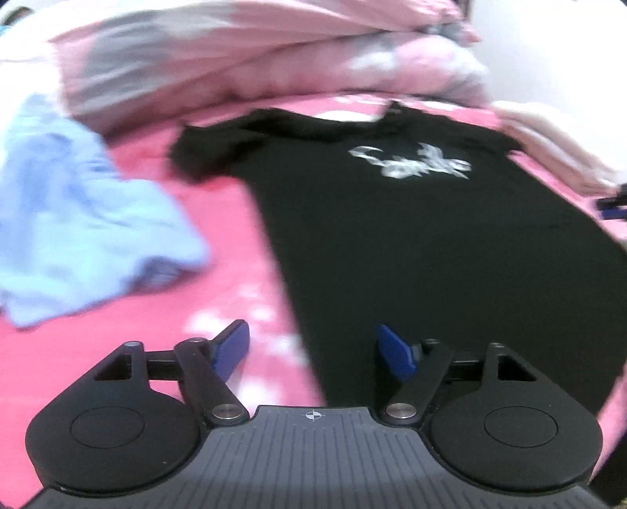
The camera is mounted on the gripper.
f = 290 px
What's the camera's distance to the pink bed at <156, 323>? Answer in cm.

That's 16.0 centimeters.

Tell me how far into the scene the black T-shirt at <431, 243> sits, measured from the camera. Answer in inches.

Its depth is about 9.0 inches.

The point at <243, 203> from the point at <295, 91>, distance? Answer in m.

Around 0.398 meters.

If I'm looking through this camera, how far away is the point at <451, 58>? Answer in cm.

Its depth is about 59.6 centimeters.

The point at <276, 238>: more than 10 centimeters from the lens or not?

yes

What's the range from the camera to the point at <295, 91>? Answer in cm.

It's roughly 53.4 centimeters from the lens.

